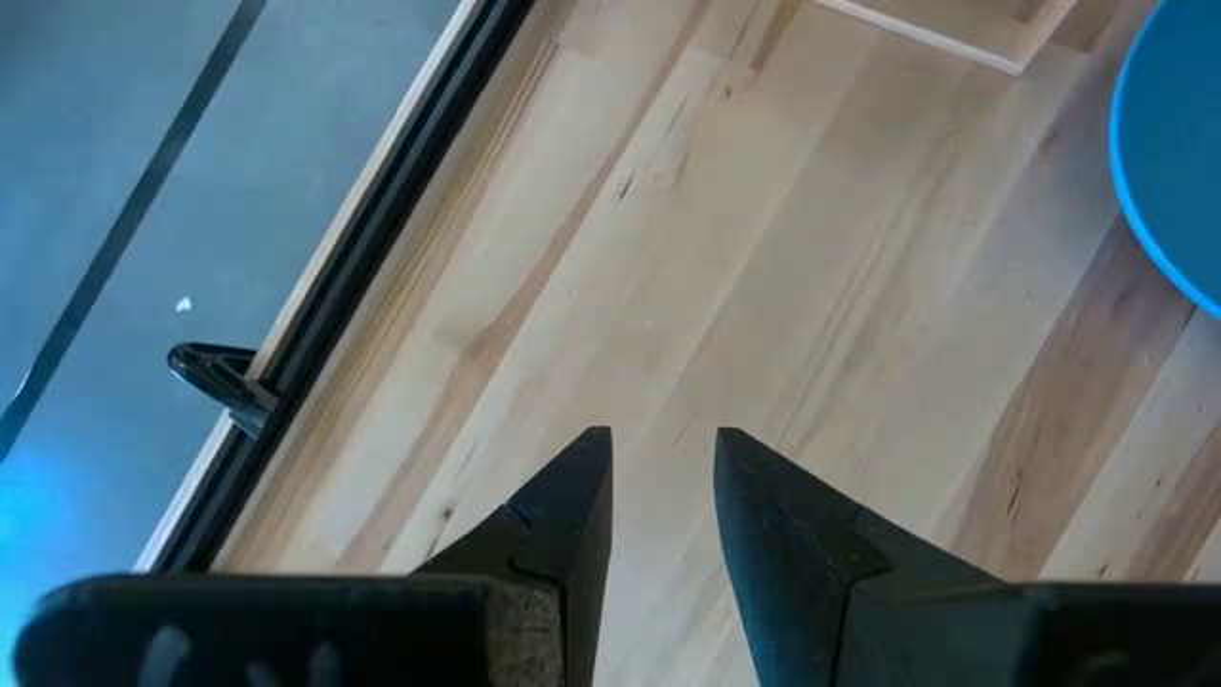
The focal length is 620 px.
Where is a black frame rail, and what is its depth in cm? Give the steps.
Pixel: (201, 531)
Endpoints: (318, 272), (361, 296)
Span in the image = sqrt((361 - 318)^2 + (296 - 272)^2) = 49 px
Actual span: about 2.6 cm
Depth = focal length * actual span / span in the image = 620 * 2.6 / 49 = 32.9 cm
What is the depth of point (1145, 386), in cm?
26.5
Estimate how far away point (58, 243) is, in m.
1.608
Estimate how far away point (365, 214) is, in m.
0.347
